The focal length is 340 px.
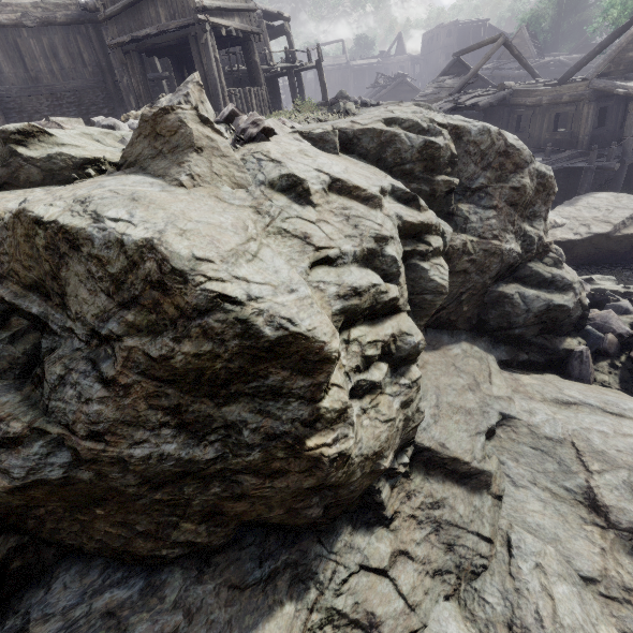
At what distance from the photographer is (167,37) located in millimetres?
10742

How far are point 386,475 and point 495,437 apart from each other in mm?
2570

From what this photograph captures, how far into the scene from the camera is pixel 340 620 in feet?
12.9

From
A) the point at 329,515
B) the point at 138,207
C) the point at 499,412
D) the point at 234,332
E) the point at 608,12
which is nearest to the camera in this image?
the point at 234,332

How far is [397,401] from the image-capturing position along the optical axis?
4266mm

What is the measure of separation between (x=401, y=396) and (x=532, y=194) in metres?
6.49

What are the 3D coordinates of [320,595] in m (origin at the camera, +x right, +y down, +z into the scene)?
(0.04, 3.23, 3.95)

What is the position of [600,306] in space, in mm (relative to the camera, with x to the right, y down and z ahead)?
(8572, -304, 10607)

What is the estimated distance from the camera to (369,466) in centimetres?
380

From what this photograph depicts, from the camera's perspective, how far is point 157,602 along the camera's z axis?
337 centimetres

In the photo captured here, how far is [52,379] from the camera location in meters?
2.66

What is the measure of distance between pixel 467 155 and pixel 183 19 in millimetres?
9400

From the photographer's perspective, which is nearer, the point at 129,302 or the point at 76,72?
the point at 129,302

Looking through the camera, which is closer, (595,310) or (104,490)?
(104,490)

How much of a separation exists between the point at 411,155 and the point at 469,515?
6.04 m

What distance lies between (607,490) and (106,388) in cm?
690

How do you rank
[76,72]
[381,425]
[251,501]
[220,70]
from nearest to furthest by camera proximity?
[251,501] → [381,425] → [220,70] → [76,72]

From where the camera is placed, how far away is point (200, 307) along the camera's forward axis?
8.10 feet

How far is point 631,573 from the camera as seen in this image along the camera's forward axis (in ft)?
15.3

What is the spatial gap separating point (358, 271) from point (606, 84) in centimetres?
2076

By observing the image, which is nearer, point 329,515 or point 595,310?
point 329,515

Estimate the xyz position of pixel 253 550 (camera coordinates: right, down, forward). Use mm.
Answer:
(-725, 2702, 3928)

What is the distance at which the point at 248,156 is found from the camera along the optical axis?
4202 millimetres
